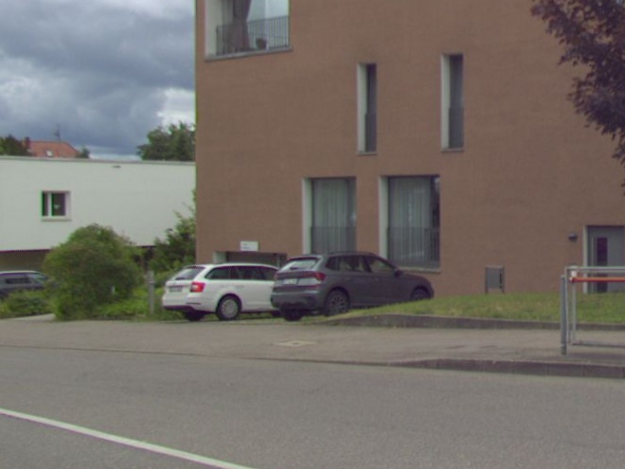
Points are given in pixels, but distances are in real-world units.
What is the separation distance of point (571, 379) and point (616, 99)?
6005 millimetres

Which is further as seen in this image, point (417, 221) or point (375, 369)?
point (417, 221)

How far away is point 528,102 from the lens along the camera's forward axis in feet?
78.1

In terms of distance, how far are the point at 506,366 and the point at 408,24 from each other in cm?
1678

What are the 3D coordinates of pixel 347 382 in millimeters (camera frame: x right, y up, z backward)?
(445, -1742, -11721)

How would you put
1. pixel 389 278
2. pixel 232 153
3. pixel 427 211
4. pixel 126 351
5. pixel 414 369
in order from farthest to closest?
1. pixel 232 153
2. pixel 427 211
3. pixel 389 278
4. pixel 126 351
5. pixel 414 369

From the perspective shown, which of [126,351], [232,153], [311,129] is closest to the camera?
[126,351]

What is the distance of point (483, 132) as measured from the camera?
24.8 meters

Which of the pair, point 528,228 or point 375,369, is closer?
point 375,369

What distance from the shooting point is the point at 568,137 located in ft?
75.3

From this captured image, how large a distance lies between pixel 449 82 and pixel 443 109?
76cm

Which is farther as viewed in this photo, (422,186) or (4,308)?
(4,308)

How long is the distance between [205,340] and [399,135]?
31.2 ft

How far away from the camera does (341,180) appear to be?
28.8 metres

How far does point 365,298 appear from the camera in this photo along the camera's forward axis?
22.1 meters

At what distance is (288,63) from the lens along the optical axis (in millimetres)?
30037

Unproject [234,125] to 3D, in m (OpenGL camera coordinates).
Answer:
(-2.40, 3.43, -31.86)

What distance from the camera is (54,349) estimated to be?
71.3ft

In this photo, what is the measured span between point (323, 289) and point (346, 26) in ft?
32.7

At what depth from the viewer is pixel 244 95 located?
31.3 meters

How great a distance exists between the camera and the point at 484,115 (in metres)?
24.8

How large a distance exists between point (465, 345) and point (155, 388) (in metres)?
4.55

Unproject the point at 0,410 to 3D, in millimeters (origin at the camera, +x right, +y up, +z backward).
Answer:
(-3133, -1774, -10851)
